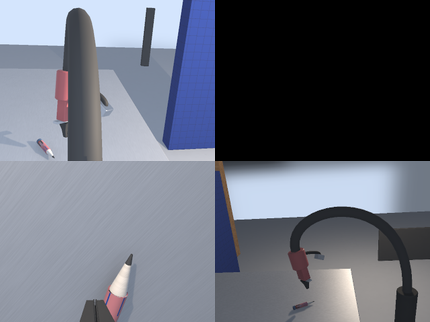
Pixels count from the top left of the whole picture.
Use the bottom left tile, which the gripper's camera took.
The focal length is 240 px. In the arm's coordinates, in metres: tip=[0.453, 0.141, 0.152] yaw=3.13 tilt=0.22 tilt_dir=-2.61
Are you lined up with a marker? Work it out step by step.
Marker: pixel (118, 291)
Going straight down, the gripper lands at: (76, 256)
Offset right in the image ≈ 0.030 m
Offset up in the image ≈ -0.028 m
Image right, in the arm's axes = (cos(yaw), sin(yaw)) = (cos(3.13), sin(3.13)) = (-1.000, 0.012)
Image up, in the arm's axes = (-sin(yaw), cos(yaw)) = (-0.012, -1.000)
Move = offset right × image right + offset up × image up = 0.030 × (-1.000, 0.012) + (-0.028) × (-0.012, -1.000) = (-0.030, 0.028) m
Target = tip + move = (0.453, 0.141) + (-0.030, 0.028) = (0.423, 0.169) m
Distance to move = √((-0.030)² + 0.028²) = 0.041 m
Lined up (within 0.02 m)? 0.041 ≥ 0.02, so no
